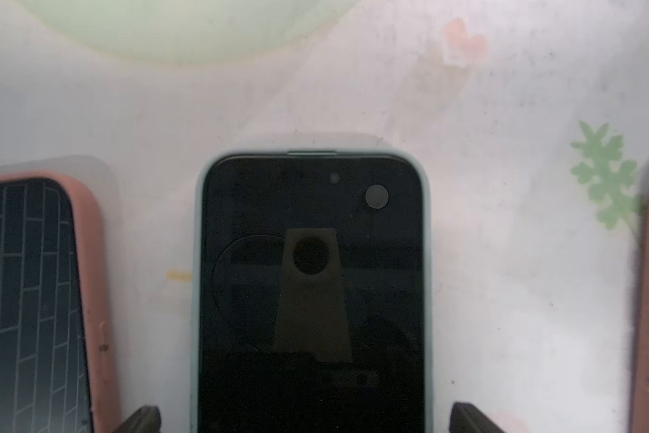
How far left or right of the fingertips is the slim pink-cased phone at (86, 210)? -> 70 mm to the left.
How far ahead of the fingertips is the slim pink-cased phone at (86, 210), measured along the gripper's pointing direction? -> Approximately 32 mm.
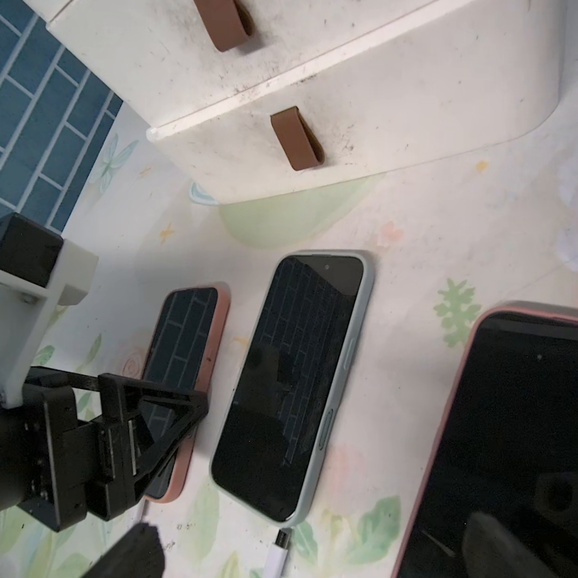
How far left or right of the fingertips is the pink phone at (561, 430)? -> 100 mm to the right.
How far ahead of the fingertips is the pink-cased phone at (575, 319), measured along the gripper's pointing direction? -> Approximately 74 mm.
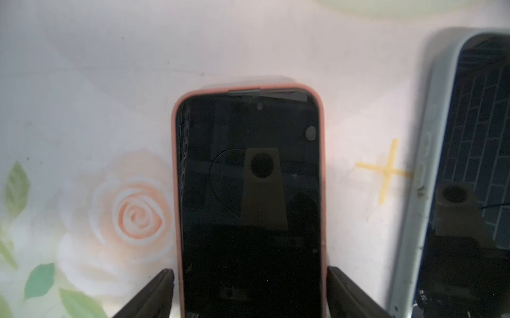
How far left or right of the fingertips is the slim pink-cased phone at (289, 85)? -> 21 mm to the right.
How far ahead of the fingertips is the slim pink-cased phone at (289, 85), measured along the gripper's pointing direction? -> Approximately 38 mm.
